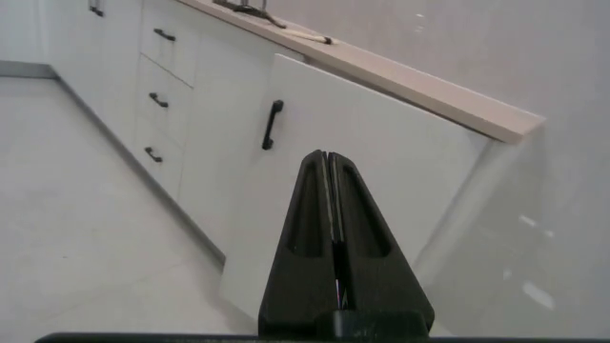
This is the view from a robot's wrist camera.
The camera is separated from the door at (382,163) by 57.6 cm.
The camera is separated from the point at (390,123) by 56.1 cm.
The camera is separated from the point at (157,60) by 108.6 cm.
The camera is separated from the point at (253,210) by 82.9 cm.
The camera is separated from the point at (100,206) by 120.4 cm.
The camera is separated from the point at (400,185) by 55.7 cm.
